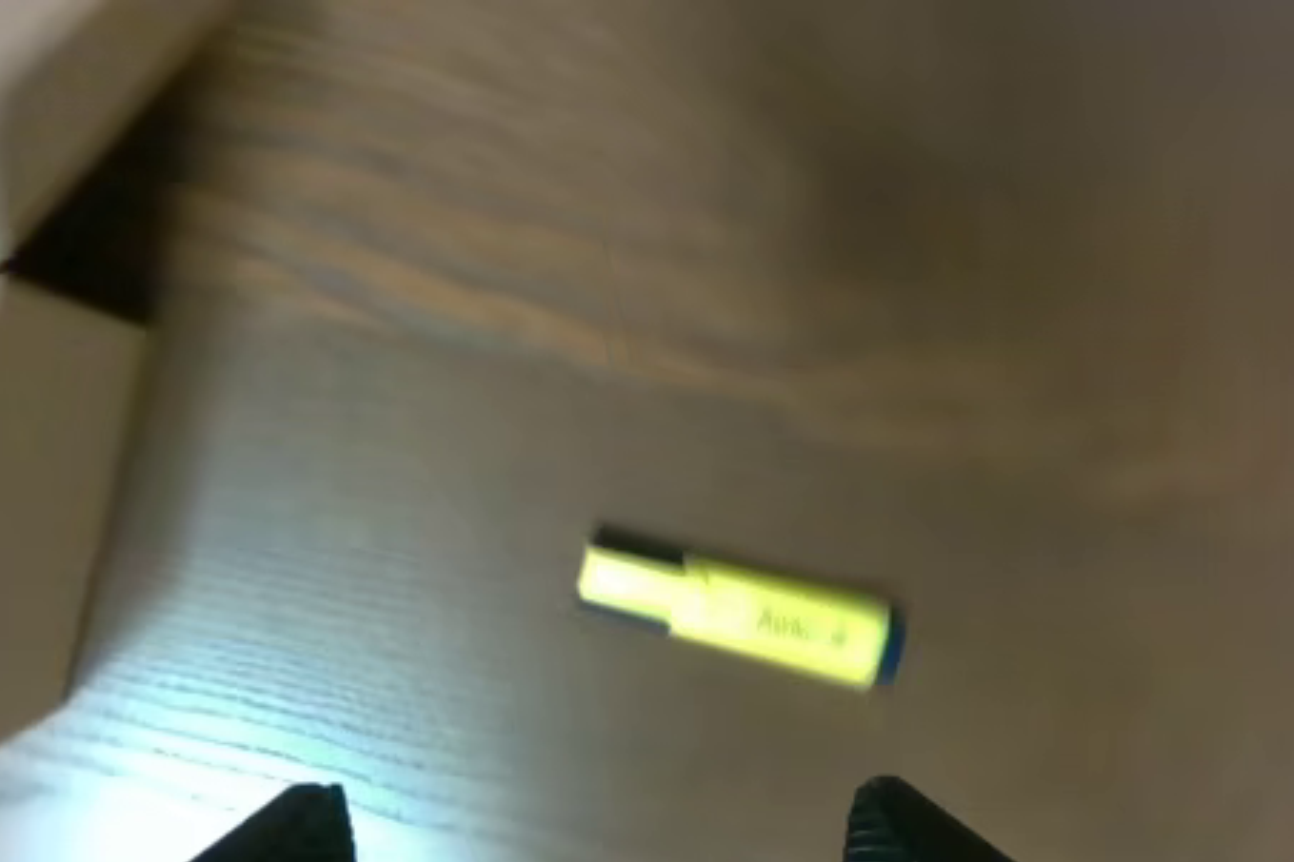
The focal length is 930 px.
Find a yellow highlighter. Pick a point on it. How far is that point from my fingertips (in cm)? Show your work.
Where the fingertips would meet: at (592, 850), depth ≈ 9.5 cm
Yellow highlighter: at (815, 629), depth ≈ 32.0 cm
Forward = object depth - fingertip depth = 32.0 - 9.5 = 22.5 cm
Right of the fingertips ≈ 7.6 cm
Down from the fingertips ≈ 0.6 cm
Distance = sqrt(forward^2 + right^2 + down^2) = sqrt(22.5^2 + 7.6^2 + 0.6^2) = 23.8 cm
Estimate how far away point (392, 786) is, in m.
0.33
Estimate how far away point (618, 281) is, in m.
0.32
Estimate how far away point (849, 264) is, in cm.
32.9
